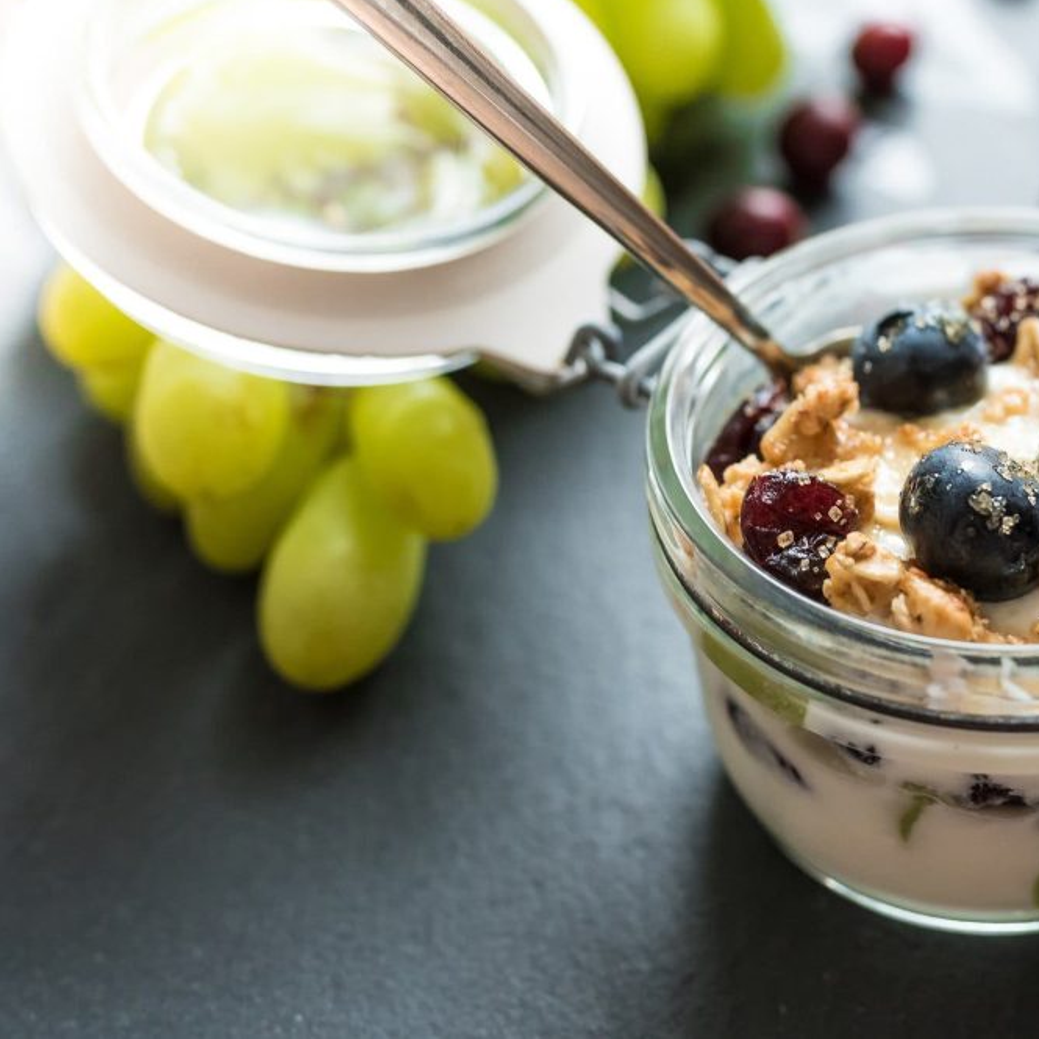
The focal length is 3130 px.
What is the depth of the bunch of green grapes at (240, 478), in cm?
37.4
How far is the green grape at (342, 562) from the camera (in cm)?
37.4
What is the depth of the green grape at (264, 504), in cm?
38.9
